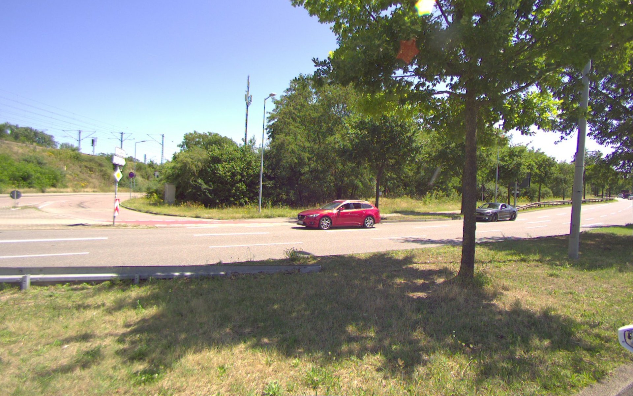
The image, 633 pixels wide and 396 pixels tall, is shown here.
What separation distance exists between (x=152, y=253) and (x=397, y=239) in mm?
7828

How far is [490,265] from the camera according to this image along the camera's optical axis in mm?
6950

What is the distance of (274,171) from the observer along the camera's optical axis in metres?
30.7

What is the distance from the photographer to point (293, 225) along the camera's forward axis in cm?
1644

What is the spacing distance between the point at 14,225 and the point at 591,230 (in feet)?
78.6

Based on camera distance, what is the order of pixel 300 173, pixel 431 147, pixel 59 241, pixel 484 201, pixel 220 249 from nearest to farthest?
pixel 220 249
pixel 59 241
pixel 431 147
pixel 300 173
pixel 484 201

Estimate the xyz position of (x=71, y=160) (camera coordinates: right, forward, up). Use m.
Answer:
(-40.13, 52.61, 6.21)

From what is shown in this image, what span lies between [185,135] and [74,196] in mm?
16381

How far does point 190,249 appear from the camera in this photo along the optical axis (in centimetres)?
858

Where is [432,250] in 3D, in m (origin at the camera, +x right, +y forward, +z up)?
(2.89, 8.25, -1.22)

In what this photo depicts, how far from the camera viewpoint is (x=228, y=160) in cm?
2870

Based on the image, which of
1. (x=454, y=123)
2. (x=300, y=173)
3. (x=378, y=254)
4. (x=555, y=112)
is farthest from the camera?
(x=300, y=173)

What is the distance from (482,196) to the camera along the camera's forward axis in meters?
48.9

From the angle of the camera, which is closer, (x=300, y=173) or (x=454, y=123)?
(x=454, y=123)

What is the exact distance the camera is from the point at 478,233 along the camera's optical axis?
14.0m

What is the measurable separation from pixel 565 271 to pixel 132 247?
10.3 m

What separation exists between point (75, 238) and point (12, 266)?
441cm

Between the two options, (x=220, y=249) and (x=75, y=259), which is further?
(x=220, y=249)

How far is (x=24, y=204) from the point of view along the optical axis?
22710 mm

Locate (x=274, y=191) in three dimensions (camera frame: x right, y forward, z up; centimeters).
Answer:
(-408, 2950, 74)

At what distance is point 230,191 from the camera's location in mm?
27508

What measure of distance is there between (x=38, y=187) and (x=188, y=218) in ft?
93.9

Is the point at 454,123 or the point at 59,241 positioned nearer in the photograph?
the point at 454,123
